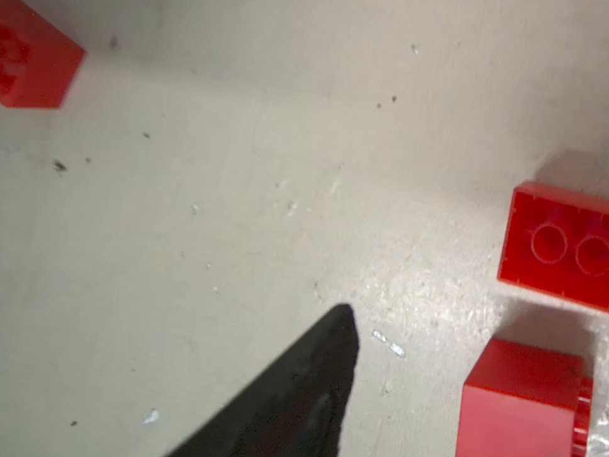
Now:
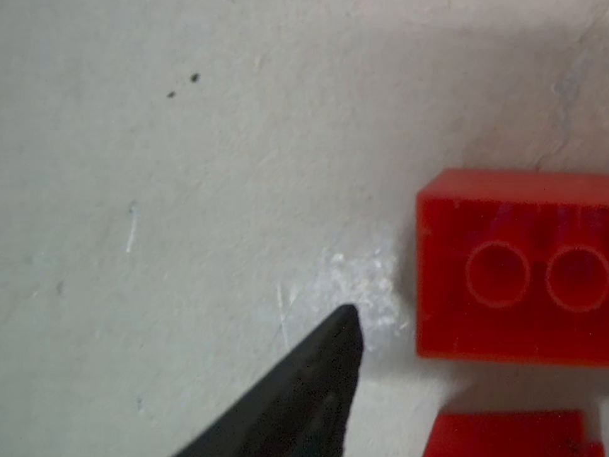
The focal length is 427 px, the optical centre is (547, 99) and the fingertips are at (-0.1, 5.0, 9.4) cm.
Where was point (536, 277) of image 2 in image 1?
[570, 250]
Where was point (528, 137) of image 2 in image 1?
[578, 172]
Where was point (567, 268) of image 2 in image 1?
[589, 249]
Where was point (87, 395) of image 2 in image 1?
[288, 273]
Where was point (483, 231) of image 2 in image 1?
[545, 217]
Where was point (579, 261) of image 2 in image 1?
[596, 247]
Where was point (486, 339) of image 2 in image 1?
[536, 279]
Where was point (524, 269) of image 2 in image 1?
[564, 244]
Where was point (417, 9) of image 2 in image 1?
[526, 83]
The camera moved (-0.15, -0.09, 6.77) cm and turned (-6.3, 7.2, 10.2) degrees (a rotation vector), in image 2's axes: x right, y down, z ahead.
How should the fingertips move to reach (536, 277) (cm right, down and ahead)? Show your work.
In image 1: (570, 250)
Lens distortion: small
Without the rotation = (570, 250) rotated by (6.3, -7.2, -10.2) degrees = (538, 197)
Shift in y = 197 - 277 = -80 px
Pixels from centre = 197 - 99 = 98 px
Depth = (focal length × move down - pixels from centre × move ahead) / shift = (427 × (-0.09) - 98 × 6.77) / (-80) = (-38.43 - 663.46) / (-80) = -701.89 / (-80) = 8.8 cm
Right of the camera ≈ -0.2 cm
Down from the camera ≈ 3.4 cm
Offset = (right, down, depth) - fingertips = (-0.2, 3.4, 8.8) - (-0.1, 5.0, 9.4) = (-0.1, -1.6, -0.6) cm
Between the fingers? maybe
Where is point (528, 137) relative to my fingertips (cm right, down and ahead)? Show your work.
In image 1: (578, 172)
Lens distortion: small, but non-square pixels can throw off triangulation
Estimated depth ≈ 10.4 cm
Right of the camera = (x - centre x) × depth / focal length = (528 - 547) × 10.4 / 427 = -0.5 cm
Down from the camera = (y - centre y) × depth / focal length = (137 - 99) × 10.4 / 427 = 0.9 cm
Offset = (right, down, depth) - fingertips = (-0.5, 0.9, 10.4) - (-0.1, 5.0, 9.4) = (-0.4, -4.1, 1.0) cm
Between the fingers? no
